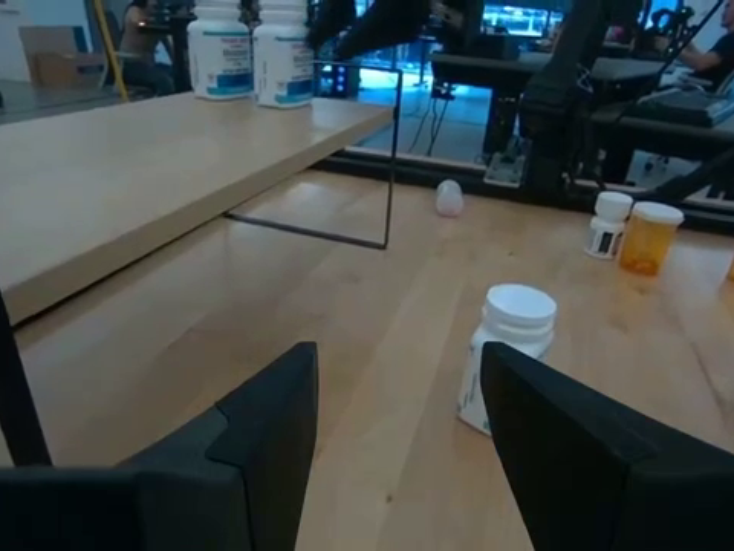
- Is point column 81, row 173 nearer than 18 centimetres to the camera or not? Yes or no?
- no
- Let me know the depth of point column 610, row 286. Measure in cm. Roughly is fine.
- 49 centimetres
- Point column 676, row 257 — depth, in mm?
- 560 millimetres
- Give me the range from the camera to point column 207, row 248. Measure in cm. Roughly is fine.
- 50 centimetres
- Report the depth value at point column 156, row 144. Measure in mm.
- 288 millimetres
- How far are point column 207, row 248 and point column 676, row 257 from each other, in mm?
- 515 millimetres
